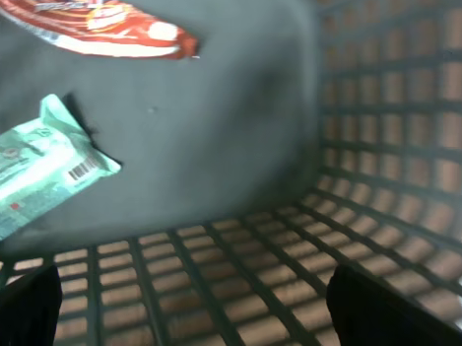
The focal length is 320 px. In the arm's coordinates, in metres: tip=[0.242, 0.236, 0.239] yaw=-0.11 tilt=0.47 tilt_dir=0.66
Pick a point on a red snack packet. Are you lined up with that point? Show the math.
Red snack packet: pixel (89, 24)
Spot straight below the gripper: (113, 175)
Gap right in the picture ~ -0.018 m
Gap up in the picture ~ 0.129 m
Picture right, in the arm's axes = (cos(yaw), sin(yaw)) = (cos(-0.11), sin(-0.11)) = (0.994, -0.110)
Picture up, in the arm's axes = (-sin(yaw), cos(yaw)) = (0.110, 0.994)
Move = gap right * picture right + gap up * picture up = -0.018 * (0.994, -0.110) + 0.129 * (0.110, 0.994) = (-0.004, 0.130) m
Target = tip + move = (0.242, 0.236) + (-0.004, 0.130) = (0.238, 0.366) m
Length of the move = sqrt((-0.004)**2 + 0.130**2) = 0.130 m
Lined up (within 0.02 m)? 0.130 >= 0.02, so no
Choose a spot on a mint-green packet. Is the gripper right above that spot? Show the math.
Mint-green packet: pixel (38, 164)
Spot straight below the gripper: (113, 175)
Gap right in the picture ~ -0.059 m
Gap up in the picture ~ 0.017 m
Picture right, in the arm's axes = (cos(yaw), sin(yaw)) = (cos(-0.11), sin(-0.11)) = (0.994, -0.110)
Picture up, in the arm's axes = (-sin(yaw), cos(yaw)) = (0.110, 0.994)
Move = gap right * picture right + gap up * picture up = -0.059 * (0.994, -0.110) + 0.017 * (0.110, 0.994) = (-0.057, 0.023) m
Target = tip + move = (0.242, 0.236) + (-0.057, 0.023) = (0.185, 0.259) m
Length of the move = sqrt((-0.057)**2 + 0.023**2) = 0.061 m
Lined up (within 0.02 m)? 0.061 >= 0.02, so no
